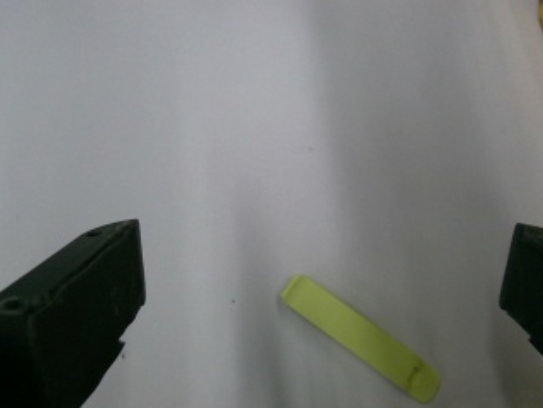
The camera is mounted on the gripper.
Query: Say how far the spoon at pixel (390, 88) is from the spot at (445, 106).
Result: This image doesn't seem to have a spoon in it.
